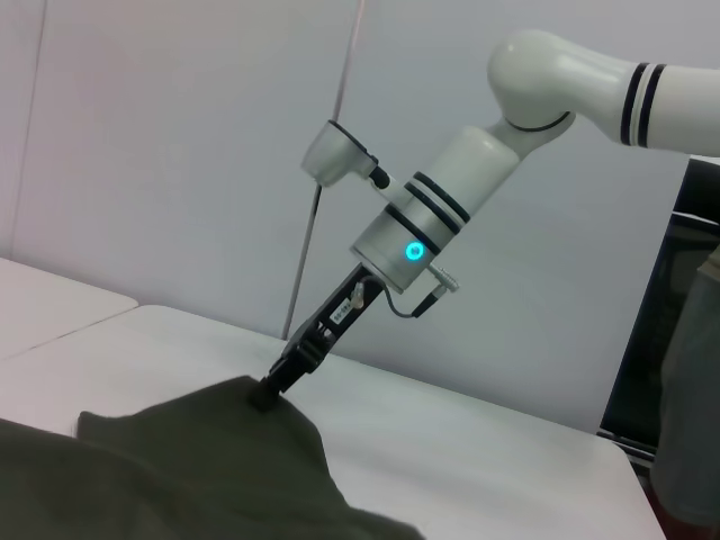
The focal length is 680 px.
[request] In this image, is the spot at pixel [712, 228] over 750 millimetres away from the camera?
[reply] Yep
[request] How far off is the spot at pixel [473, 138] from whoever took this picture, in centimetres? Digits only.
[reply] 49.8
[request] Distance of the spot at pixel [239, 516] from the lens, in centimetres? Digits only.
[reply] 43.5
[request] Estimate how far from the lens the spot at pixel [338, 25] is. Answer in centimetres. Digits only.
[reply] 75.4
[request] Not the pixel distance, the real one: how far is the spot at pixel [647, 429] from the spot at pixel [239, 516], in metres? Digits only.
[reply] 1.323
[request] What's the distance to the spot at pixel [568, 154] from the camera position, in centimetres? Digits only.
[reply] 74.2
